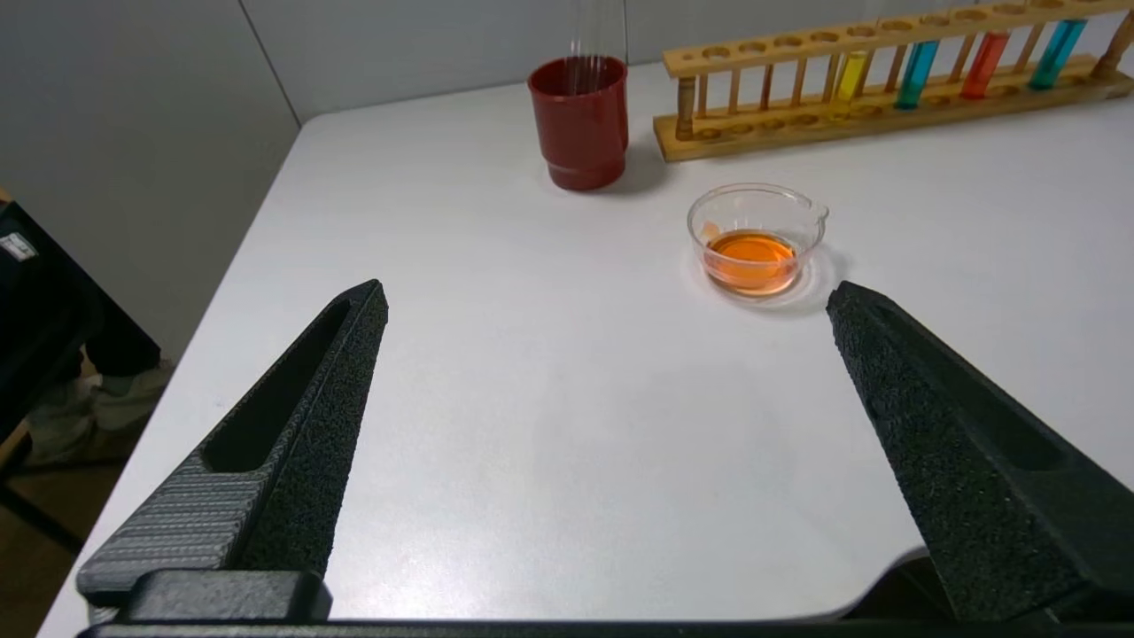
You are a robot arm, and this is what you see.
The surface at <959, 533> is 19.7 centimetres above the table.
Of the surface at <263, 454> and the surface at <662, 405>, the surface at <662, 405> is lower.
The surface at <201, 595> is 22.5 centimetres above the table.
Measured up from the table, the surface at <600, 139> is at 4.6 centimetres.
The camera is 28.4 centimetres above the table.
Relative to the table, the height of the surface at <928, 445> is 19.8 centimetres.
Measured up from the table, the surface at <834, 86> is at 2.6 centimetres.
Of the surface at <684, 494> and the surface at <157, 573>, the surface at <684, 494> is lower.
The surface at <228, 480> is 22.1 centimetres above the table.
